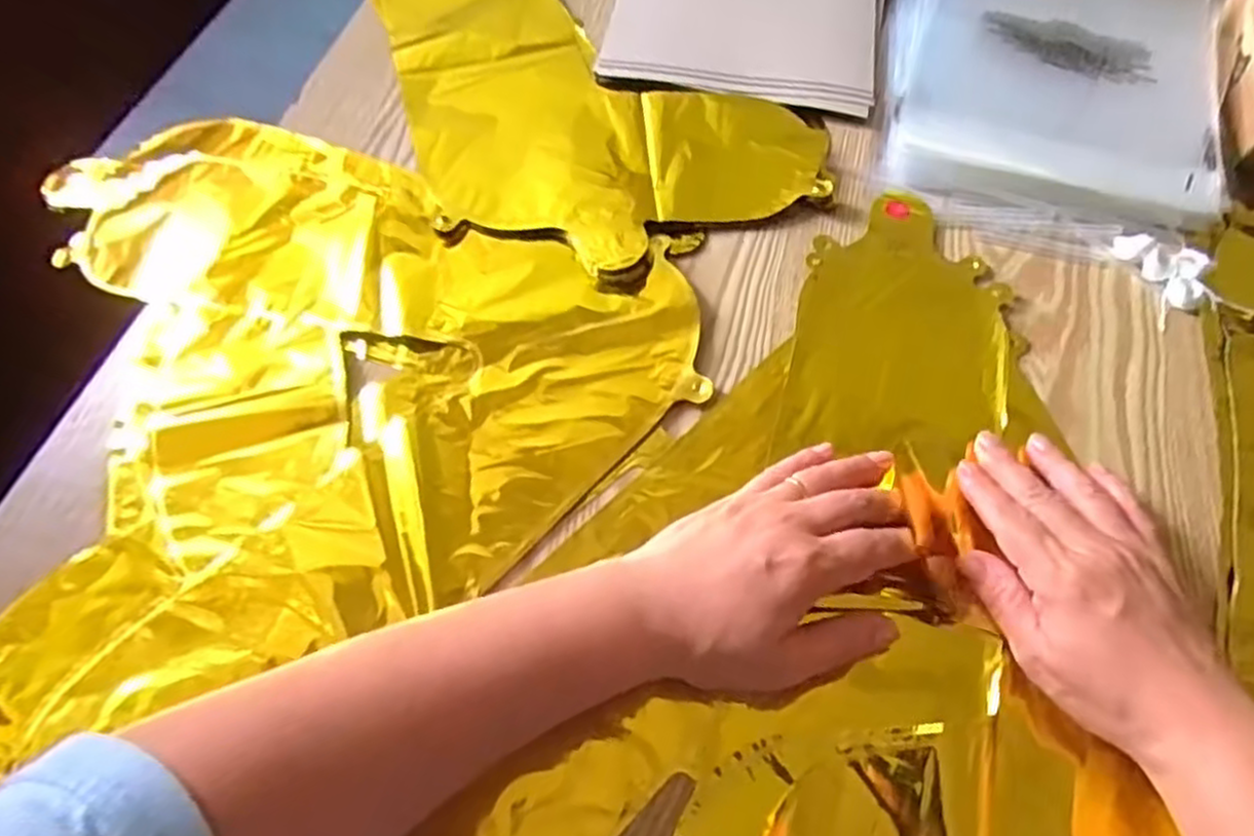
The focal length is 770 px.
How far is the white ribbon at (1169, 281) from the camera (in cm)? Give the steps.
Edge pixels: (1110, 258), (1210, 258)
Actual size ≈ 6.0 cm
Size in pixels = 1210 − 1110 = 100 px
Distance = focal length × actual size / size in pixels = 770 × 6.0 / 100 = 46.2 cm
